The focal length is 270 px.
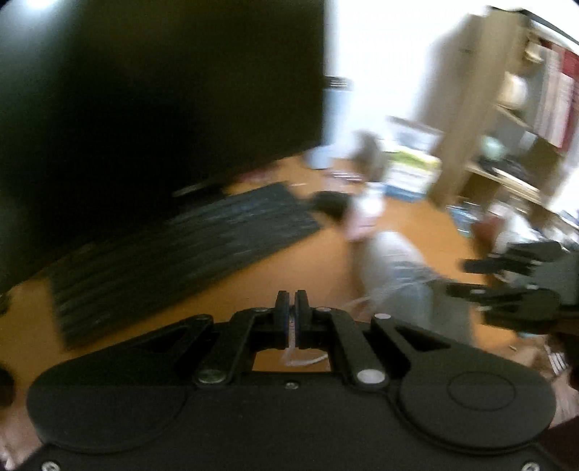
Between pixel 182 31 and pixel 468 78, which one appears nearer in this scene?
pixel 182 31

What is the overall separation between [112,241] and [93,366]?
356mm

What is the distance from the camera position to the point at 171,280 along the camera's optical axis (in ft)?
1.06

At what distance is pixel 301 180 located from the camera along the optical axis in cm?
57.7

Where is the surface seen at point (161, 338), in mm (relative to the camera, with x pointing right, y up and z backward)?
(-43, -34, -77)

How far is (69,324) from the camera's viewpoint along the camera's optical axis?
0.24m

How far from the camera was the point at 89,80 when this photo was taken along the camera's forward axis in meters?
0.16

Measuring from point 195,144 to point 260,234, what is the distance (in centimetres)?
17.7

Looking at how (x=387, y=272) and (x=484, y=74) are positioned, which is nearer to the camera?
(x=387, y=272)

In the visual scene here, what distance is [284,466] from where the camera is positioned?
0.03 m

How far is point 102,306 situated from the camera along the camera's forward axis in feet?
0.89

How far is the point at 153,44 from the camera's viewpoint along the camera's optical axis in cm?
18.9

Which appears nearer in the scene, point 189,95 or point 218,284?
point 189,95

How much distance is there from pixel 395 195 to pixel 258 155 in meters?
0.36

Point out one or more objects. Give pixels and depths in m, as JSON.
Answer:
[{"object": "shoe", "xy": [391, 261], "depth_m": 0.354}]

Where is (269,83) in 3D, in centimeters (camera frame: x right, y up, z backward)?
(-2.8, 19.6, -31.3)

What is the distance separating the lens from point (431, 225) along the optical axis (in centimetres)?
54.7

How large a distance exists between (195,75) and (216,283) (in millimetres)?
267
